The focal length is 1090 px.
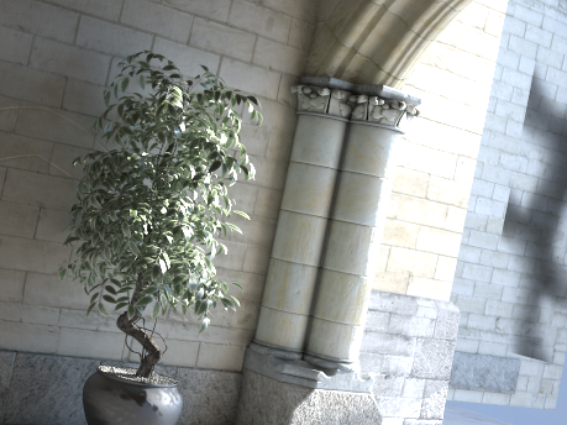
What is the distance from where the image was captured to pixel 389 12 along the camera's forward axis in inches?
196

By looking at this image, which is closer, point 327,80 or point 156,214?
point 156,214

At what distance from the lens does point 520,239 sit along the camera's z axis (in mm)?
6457

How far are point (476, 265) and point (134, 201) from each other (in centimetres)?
546

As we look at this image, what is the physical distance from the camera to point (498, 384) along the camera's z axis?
944cm

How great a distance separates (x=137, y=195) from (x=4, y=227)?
619 millimetres

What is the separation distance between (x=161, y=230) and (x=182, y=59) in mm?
910

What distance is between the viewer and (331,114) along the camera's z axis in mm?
5077

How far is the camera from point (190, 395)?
4986 millimetres

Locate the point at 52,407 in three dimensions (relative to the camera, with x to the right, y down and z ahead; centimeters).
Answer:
(-97, 82, 454)

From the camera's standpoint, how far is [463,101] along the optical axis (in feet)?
19.5

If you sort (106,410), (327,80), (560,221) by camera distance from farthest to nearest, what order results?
(560,221), (327,80), (106,410)

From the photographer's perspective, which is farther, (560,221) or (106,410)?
(560,221)

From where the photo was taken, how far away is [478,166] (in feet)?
29.5

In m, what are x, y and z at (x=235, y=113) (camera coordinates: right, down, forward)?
(-0.20, -0.41, 4.56)

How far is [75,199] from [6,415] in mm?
931

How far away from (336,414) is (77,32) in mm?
2078

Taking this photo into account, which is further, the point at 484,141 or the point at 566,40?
the point at 484,141

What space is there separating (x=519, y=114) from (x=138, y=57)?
540 cm

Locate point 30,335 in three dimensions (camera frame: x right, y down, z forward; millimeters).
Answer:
(-1045, 508, 4453)

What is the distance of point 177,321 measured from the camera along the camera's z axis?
4.92 meters

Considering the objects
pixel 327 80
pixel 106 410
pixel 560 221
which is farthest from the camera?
pixel 560 221

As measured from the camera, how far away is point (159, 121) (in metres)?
4.40
